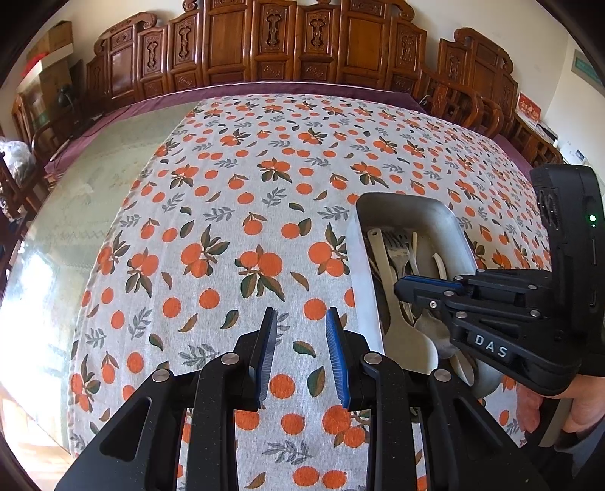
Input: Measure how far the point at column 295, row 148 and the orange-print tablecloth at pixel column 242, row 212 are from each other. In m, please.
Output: 0.159 meters
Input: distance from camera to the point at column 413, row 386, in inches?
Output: 2.6 inches
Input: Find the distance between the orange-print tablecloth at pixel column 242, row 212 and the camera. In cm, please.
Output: 27.1 centimeters
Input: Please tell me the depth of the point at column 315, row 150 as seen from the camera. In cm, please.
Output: 35.2 centimeters
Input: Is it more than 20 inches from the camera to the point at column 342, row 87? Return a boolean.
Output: true
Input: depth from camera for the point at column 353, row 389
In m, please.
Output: 0.068 meters
